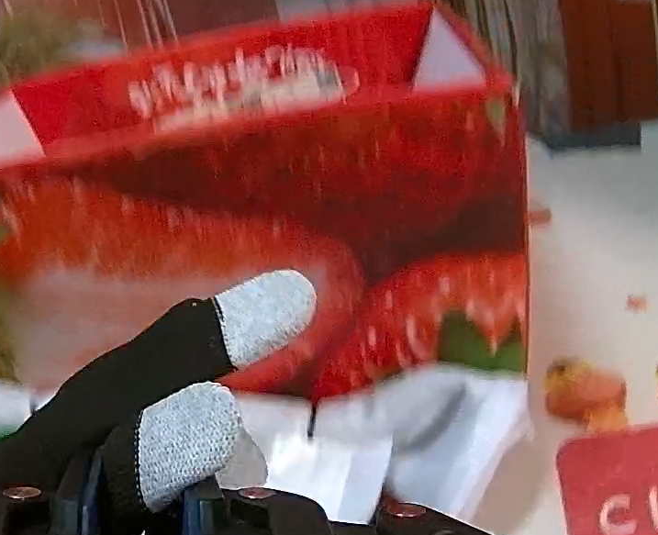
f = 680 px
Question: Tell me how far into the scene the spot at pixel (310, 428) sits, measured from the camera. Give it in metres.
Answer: approx. 0.252 meters

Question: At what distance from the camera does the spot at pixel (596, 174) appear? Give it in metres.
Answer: approx. 0.461 meters

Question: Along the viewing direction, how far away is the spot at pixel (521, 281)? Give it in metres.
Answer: approx. 0.239 meters

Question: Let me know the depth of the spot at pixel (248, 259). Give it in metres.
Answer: approx. 0.242 meters

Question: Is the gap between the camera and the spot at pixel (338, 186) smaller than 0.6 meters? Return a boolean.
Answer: true

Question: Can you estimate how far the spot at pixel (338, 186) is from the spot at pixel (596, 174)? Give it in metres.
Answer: approx. 0.304 meters

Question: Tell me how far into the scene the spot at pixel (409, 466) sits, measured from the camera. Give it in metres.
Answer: approx. 0.228 meters

